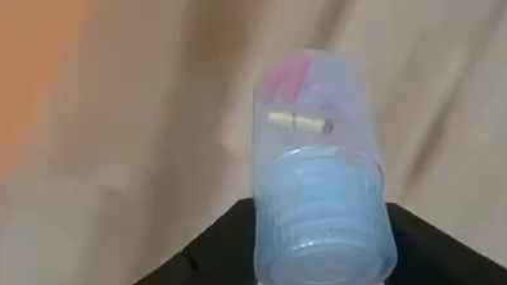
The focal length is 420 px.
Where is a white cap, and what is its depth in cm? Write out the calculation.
Pixel: (315, 180)
Edges: (251, 177), (381, 173)
Apparent span = √((381 - 251)² + (177 - 173)²) = 130 px
Actual span ≈ 3.2 cm
Depth = focal length · actual span / apparent span = 420 · 3.2 / 130 = 10.3 cm
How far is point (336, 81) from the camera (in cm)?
12.0
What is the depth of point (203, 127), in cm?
26.2
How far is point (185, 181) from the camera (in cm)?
27.2
